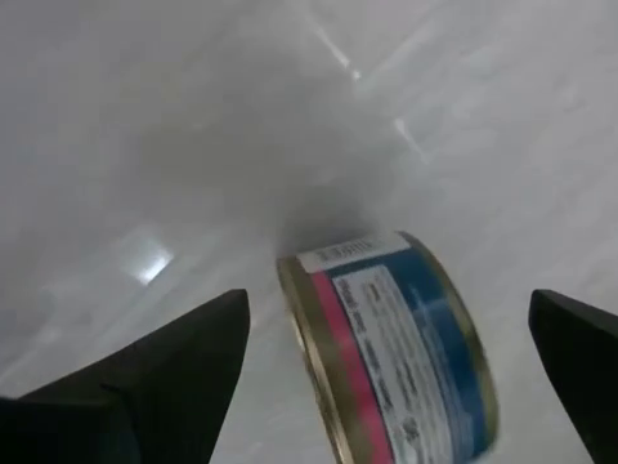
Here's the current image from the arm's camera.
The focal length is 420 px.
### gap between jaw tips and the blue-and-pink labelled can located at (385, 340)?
0.9 cm.

